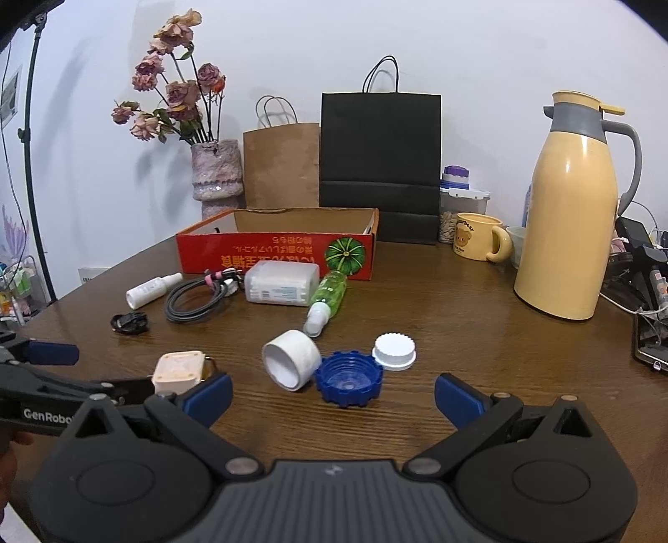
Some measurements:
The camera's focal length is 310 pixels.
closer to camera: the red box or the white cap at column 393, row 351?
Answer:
The white cap.
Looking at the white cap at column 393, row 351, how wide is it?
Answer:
About 0.04 meters.
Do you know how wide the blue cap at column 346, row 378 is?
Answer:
About 0.05 meters.
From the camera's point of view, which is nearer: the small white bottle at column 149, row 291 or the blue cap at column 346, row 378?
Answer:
The blue cap.
